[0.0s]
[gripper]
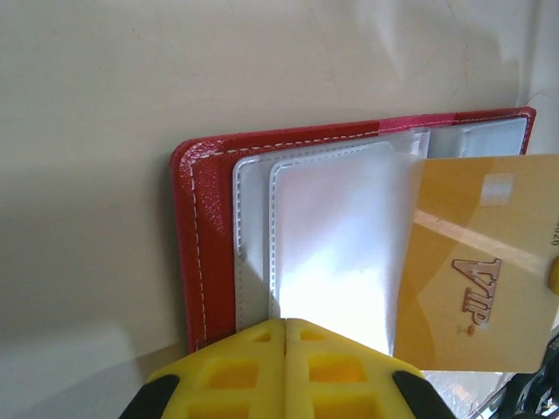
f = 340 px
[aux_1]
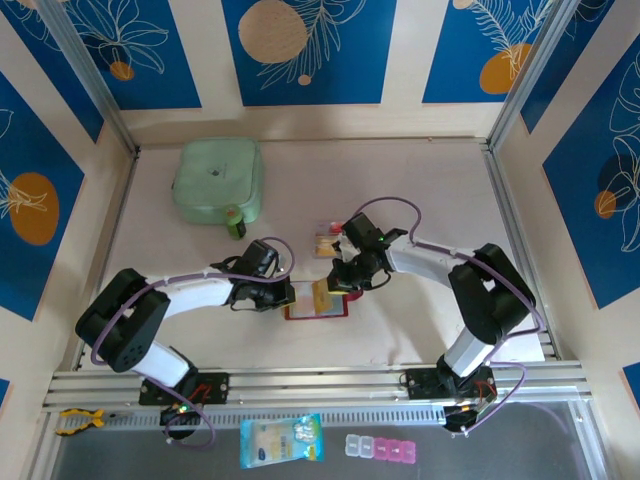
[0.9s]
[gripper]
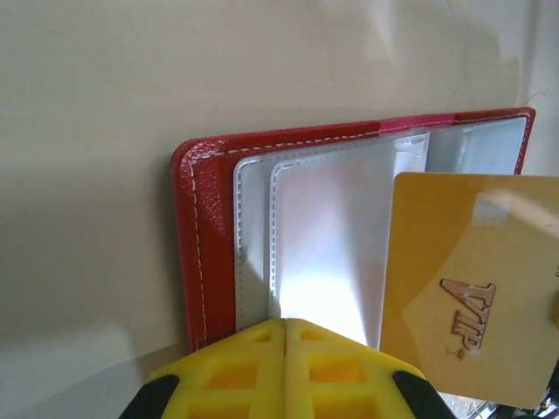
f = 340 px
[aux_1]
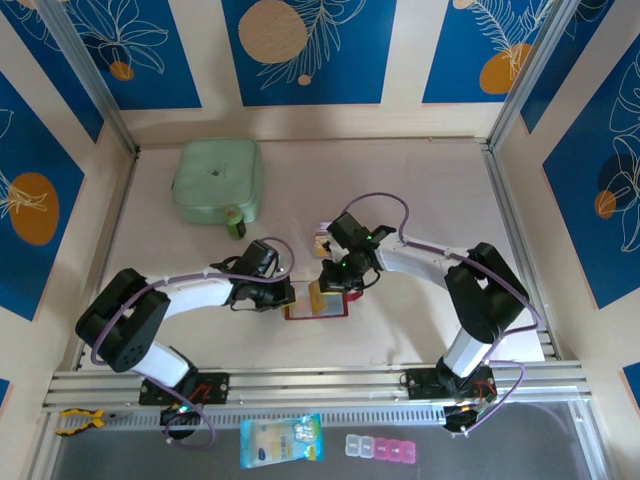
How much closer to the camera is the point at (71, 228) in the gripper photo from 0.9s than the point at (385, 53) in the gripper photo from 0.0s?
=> 3.2 cm
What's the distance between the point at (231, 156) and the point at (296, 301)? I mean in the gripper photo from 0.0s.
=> 4.7 cm
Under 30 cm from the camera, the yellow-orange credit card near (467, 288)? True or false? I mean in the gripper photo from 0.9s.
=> true
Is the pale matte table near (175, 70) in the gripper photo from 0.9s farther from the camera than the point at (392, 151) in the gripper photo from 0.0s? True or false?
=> false
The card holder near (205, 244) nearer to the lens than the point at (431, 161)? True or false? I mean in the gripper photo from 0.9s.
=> true
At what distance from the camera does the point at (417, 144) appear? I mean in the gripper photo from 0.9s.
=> 10.6 cm
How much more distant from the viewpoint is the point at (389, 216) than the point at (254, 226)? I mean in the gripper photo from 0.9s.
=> 3.1 cm
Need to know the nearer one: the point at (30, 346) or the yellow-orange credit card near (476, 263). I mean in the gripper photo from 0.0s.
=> the point at (30, 346)
